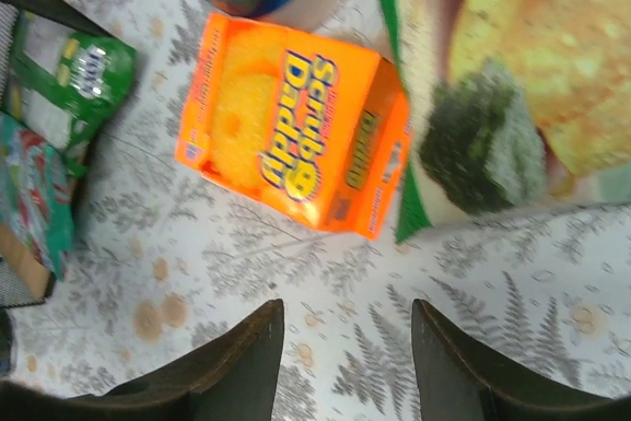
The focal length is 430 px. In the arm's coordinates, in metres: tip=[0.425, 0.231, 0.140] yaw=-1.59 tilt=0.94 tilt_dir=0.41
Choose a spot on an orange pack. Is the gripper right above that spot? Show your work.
Orange pack: pixel (295, 115)
Spot straight below the gripper: (451, 278)
Error right in the picture ≈ -0.081 m
Error up in the picture ≈ 0.096 m
Picture right, in the arm's axes = (cos(yaw), sin(yaw)) = (cos(-1.59), sin(-1.59)) = (-0.019, -1.000)
Picture up, in the arm's axes = (-sin(yaw), cos(yaw)) = (1.000, -0.019)
Move = error right × picture right + error up × picture up = -0.081 × (-0.019, -1.000) + 0.096 × (1.000, -0.019) = (0.098, 0.079) m
Target = tip + move = (0.425, 0.231) + (0.098, 0.079) = (0.523, 0.310) m
Length of the move = √(0.098² + 0.079²) = 0.126 m
Lined up (within 0.02 m)? 0.126 ≥ 0.02, so no
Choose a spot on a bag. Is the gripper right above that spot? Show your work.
Bag: pixel (554, 95)
Spot straight below the gripper: (451, 278)
Error right in the picture ≈ 0.063 m
Error up in the picture ≈ 0.071 m
Picture right, in the arm's axes = (cos(yaw), sin(yaw)) = (cos(-1.59), sin(-1.59)) = (-0.019, -1.000)
Picture up, in the arm's axes = (-sin(yaw), cos(yaw)) = (1.000, -0.019)
Move = error right × picture right + error up × picture up = 0.063 × (-0.019, -1.000) + 0.071 × (1.000, -0.019) = (0.070, -0.064) m
Target = tip + move = (0.425, 0.231) + (0.070, -0.064) = (0.495, 0.167) m
Length of the move = √(0.070² + (-0.064)²) = 0.095 m
Lined up (within 0.02 m)? 0.095 ≥ 0.02, so no
